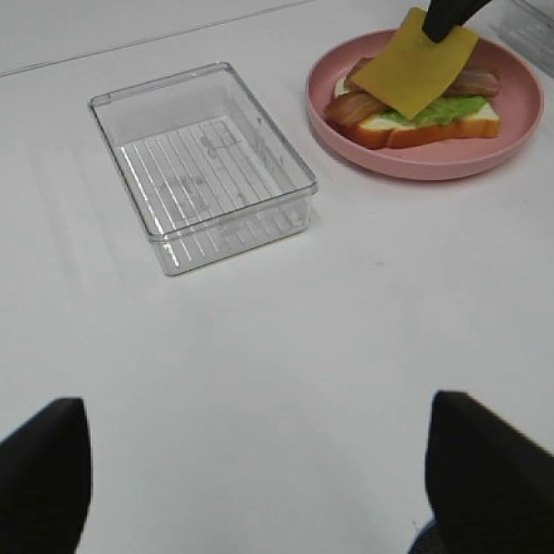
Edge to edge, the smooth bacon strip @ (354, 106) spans 0.045 m.
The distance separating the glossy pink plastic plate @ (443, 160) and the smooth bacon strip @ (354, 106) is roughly 0.092 m.
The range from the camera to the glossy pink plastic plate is 0.538 m.
